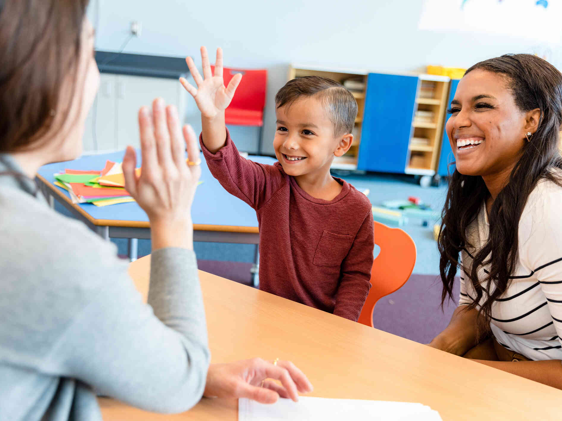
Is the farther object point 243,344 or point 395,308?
point 395,308

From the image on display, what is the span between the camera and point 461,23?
5597 mm

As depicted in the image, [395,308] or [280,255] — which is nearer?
[280,255]

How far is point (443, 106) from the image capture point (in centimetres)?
539

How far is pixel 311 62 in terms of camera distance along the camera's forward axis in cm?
559

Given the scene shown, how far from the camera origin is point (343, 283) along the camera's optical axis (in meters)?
1.45

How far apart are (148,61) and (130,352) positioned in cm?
503

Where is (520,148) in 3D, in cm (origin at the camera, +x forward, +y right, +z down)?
(128, 62, -16)

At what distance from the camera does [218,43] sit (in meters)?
5.43

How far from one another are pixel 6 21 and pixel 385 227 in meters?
1.34

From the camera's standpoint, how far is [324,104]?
4.61ft

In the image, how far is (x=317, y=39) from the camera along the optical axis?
553cm

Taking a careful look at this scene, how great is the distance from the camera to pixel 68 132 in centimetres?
55

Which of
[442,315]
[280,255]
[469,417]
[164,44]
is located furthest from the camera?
[164,44]

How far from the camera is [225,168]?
1.28 m

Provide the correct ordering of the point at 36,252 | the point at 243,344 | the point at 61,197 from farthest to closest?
the point at 61,197 → the point at 243,344 → the point at 36,252

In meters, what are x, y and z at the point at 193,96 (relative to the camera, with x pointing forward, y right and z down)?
(1.22, -0.21, -0.28)

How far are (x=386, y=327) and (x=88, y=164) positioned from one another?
1.66 metres

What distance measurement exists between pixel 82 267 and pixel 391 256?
1.24m

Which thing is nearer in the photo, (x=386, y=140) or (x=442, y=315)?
(x=442, y=315)

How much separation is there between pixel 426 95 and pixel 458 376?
490 cm

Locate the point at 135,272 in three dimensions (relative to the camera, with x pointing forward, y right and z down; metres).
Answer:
(1.27, -0.37, 0.16)

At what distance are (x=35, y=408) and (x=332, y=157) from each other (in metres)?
1.17
